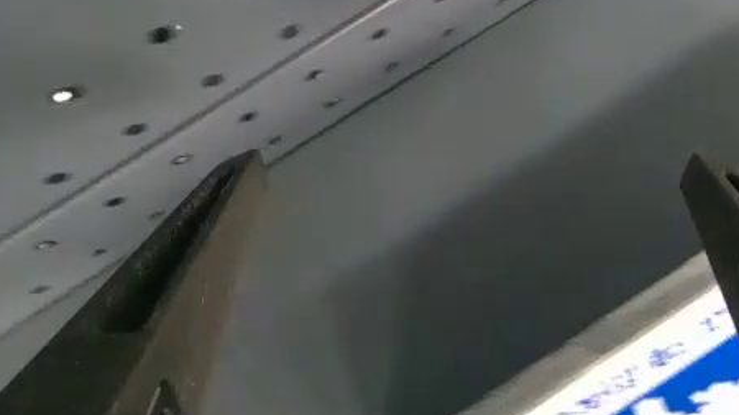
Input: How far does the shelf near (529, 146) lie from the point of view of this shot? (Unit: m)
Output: The shelf near (529, 146) lies at roughly 0.183 metres from the camera.
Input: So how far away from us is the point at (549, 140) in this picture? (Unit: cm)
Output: The point at (549, 140) is at a depth of 18.3 centimetres.
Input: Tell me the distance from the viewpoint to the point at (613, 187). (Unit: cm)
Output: The camera sees the point at (613, 187) at a depth of 17.8 centimetres.
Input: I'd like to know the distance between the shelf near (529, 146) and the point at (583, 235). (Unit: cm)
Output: In the real scene, the shelf near (529, 146) and the point at (583, 235) are separated by 3.6 centimetres, point to point.
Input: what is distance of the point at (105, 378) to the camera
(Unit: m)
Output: The point at (105, 378) is at a depth of 0.073 metres.
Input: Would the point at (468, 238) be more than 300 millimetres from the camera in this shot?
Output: No
